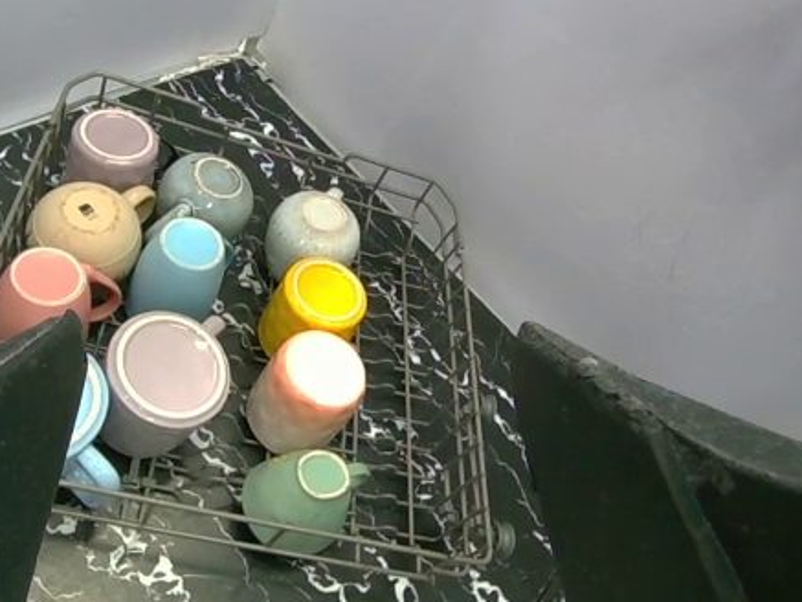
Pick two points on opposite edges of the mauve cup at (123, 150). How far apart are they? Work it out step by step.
Physical size: about 8.1 cm
Opposite edges: (69, 140), (156, 157)
Apparent size = sqrt((156 - 69)^2 + (157 - 140)^2) = 89 px
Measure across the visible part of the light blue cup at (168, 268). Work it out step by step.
Physical size: about 7.4 cm
Opposite edges: (140, 258), (219, 288)
Apparent size = sqrt((219 - 140)^2 + (288 - 258)^2) = 85 px
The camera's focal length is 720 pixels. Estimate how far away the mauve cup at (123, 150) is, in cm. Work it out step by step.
Depth = focal length * physical size / apparent size = 720 * 8.1 / 89 = 65.5 cm
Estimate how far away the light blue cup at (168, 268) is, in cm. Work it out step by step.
Depth = focal length * physical size / apparent size = 720 * 7.4 / 85 = 62.7 cm
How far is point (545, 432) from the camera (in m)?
0.12
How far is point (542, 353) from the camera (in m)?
0.13
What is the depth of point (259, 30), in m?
1.02
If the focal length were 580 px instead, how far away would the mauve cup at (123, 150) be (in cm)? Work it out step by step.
Depth = focal length * physical size / apparent size = 580 * 8.1 / 89 = 52.8 cm
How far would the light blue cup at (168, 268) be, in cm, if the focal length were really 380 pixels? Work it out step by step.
Depth = focal length * physical size / apparent size = 380 * 7.4 / 85 = 33.1 cm
